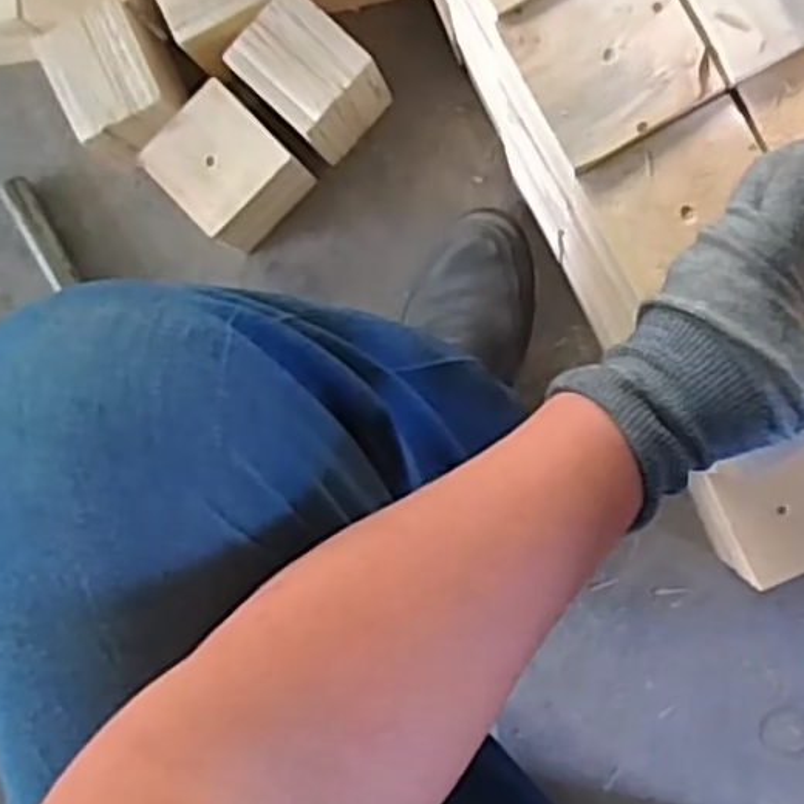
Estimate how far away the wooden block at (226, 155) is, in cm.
78.9
